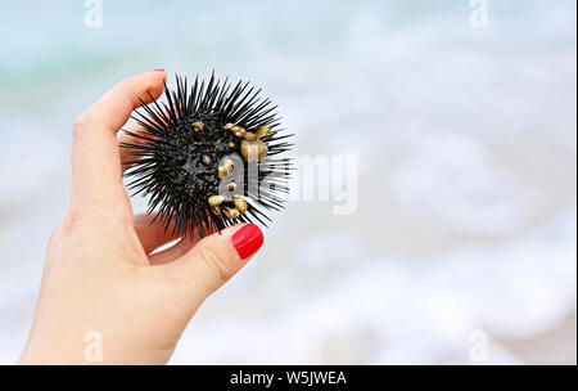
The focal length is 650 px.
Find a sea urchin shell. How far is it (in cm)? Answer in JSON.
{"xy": [208, 156], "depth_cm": 26.5}
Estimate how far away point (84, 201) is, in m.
0.256
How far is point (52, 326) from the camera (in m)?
0.238
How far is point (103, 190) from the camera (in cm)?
25.6
